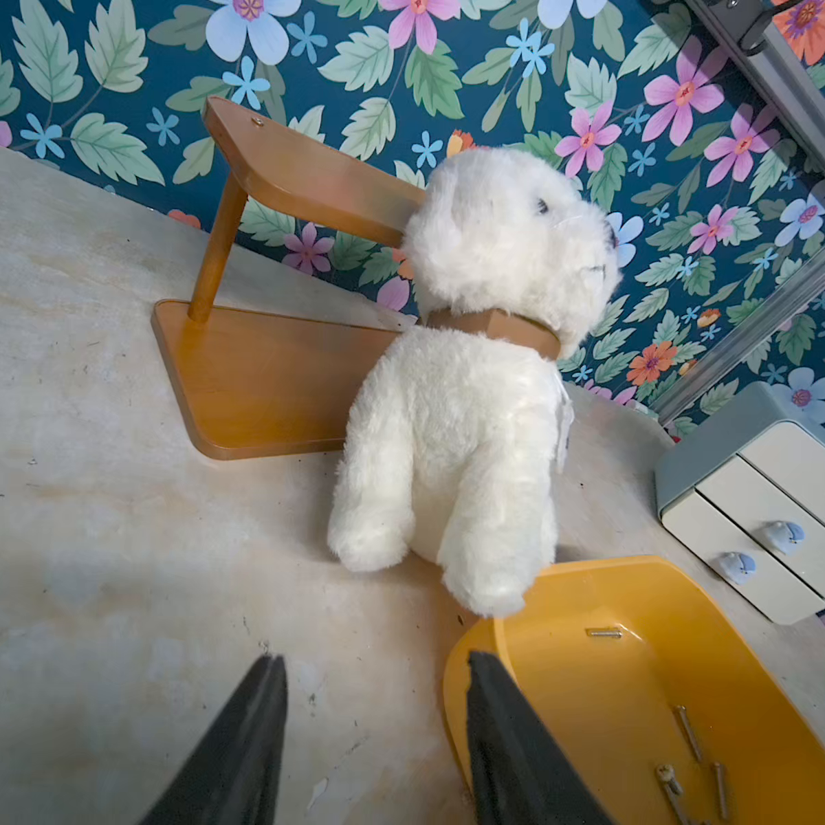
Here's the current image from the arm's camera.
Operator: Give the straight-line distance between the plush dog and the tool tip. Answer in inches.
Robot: 6.1 in
